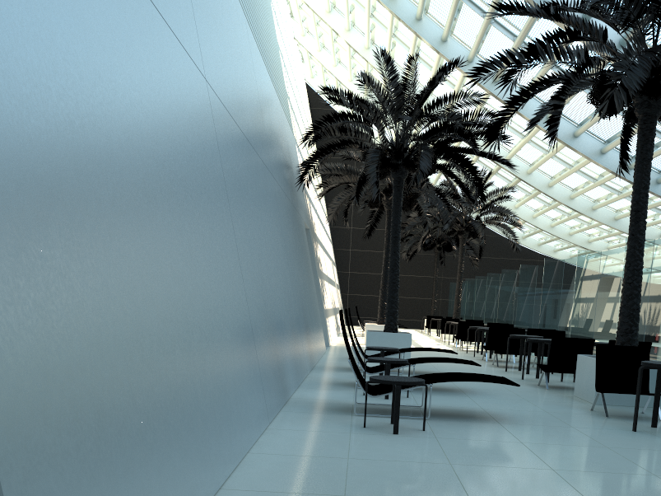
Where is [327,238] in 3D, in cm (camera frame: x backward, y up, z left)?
(-3375, 40, 15)

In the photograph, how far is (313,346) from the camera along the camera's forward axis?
14.2 m

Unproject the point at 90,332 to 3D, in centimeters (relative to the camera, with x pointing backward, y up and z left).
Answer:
(-291, -34, 96)

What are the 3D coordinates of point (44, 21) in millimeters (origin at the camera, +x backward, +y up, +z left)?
(-3239, 900, 1163)

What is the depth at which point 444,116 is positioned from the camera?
15.3 m

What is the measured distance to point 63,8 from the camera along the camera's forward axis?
3.52 meters

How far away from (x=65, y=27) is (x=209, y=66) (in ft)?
13.7

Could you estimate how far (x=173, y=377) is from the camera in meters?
3.93

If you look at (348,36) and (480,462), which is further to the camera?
(348,36)

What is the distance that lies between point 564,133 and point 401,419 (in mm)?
16755

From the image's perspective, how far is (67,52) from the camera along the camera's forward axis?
3423mm

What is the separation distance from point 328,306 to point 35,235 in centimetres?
2070

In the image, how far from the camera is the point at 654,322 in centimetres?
1225

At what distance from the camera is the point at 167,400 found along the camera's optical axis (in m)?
3.73

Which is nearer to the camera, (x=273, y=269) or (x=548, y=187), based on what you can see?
(x=273, y=269)

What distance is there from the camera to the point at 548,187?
28264mm

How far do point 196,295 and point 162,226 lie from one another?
668 millimetres

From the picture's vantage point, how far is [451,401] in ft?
30.7

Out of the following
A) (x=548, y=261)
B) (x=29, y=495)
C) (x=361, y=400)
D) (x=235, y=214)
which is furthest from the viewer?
(x=548, y=261)

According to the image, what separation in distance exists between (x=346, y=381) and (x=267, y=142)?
4053mm

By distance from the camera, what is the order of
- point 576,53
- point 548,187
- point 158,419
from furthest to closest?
point 548,187 > point 576,53 > point 158,419

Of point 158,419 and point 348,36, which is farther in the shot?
point 348,36

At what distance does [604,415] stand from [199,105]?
6018mm
